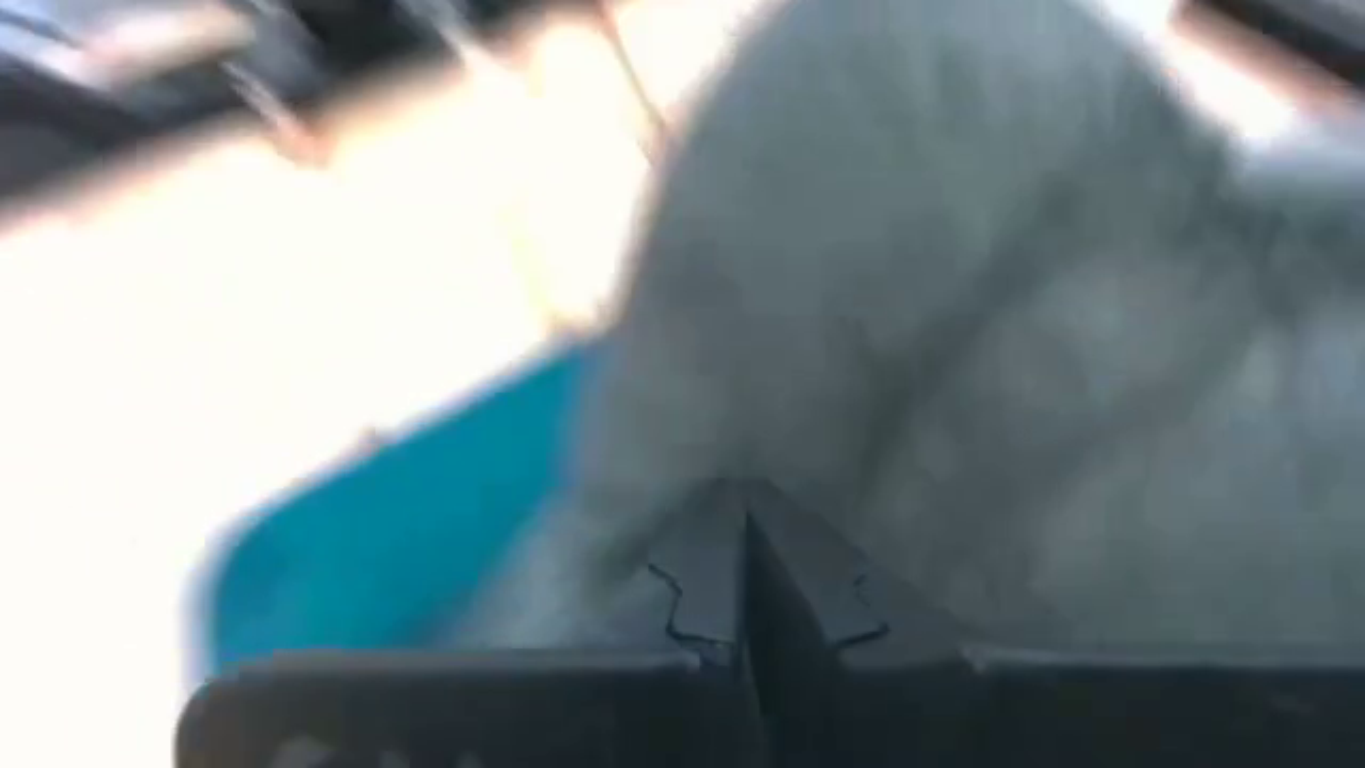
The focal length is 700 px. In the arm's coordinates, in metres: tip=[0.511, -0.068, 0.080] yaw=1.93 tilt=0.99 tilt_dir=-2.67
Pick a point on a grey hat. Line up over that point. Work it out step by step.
Grey hat: pixel (1024, 321)
Going straight down, the gripper lands at: (744, 506)
Offset right in the picture ≈ 0.050 m
Offset up in the picture ≈ 0.030 m
Picture right, in the arm's axes = (cos(yaw), sin(yaw)) = (cos(1.93), sin(1.93)) = (-0.352, 0.936)
Picture up, in the arm's axes = (-sin(yaw), cos(yaw)) = (-0.936, -0.352)
Move = offset right × picture right + offset up × picture up = 0.050 × (-0.352, 0.936) + 0.030 × (-0.936, -0.352) = (-0.046, 0.036) m
Goal = tip + move = (0.511, -0.068) + (-0.046, 0.036) = (0.465, -0.032) m
Distance to move = √((-0.046)² + 0.036²) = 0.058 m
Already lined up (within 0.02 m)? 0.058 ≥ 0.02, so no
